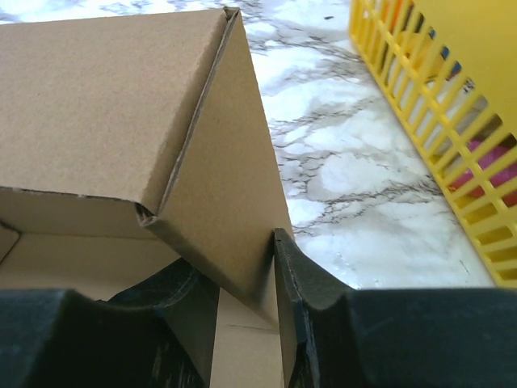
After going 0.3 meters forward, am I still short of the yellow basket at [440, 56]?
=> no
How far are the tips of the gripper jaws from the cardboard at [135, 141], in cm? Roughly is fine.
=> 9 centimeters
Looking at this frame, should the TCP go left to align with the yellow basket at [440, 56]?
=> no
